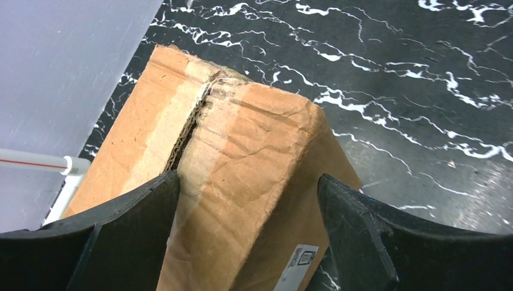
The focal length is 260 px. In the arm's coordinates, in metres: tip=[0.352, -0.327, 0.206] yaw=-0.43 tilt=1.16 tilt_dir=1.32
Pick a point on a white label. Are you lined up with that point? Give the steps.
White label: pixel (293, 270)
Where the gripper would land, going straight down: (247, 179)
Offset right in the image ≈ 0.013 m
Offset up in the image ≈ -0.057 m
Image right, in the arm's axes = (cos(yaw), sin(yaw)) = (cos(-0.43), sin(-0.43)) = (0.909, -0.417)
Image up, in the arm's axes = (-sin(yaw), cos(yaw)) = (0.417, 0.909)
Move = offset right × image right + offset up × image up = 0.013 × (0.909, -0.417) + (-0.057) × (0.417, 0.909) = (-0.012, -0.057) m
New position = tip + move = (0.352, -0.327) + (-0.012, -0.057) = (0.340, -0.384) m
Distance to move = √((-0.012)² + (-0.057)²) = 0.058 m
Lined up (within 0.02 m)? 0.058 ≥ 0.02, so no
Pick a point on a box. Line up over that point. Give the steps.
Box: pixel (205, 122)
Where the gripper would land, going straight down: (247, 179)
Offset right in the image ≈ -0.016 m
Offset up in the image ≈ 0.030 m
Image right, in the arm's axes = (cos(yaw), sin(yaw)) = (cos(-0.43), sin(-0.43)) = (0.909, -0.417)
Image up, in the arm's axes = (-sin(yaw), cos(yaw)) = (0.417, 0.909)
Move = offset right × image right + offset up × image up = -0.016 × (0.909, -0.417) + 0.030 × (0.417, 0.909) = (-0.002, 0.034) m
New position = tip + move = (0.352, -0.327) + (-0.002, 0.034) = (0.350, -0.293) m
Distance to move = √((-0.002)² + 0.034²) = 0.034 m
Lined up before the move (within 0.02 m)? 0.034 ≥ 0.02, so no
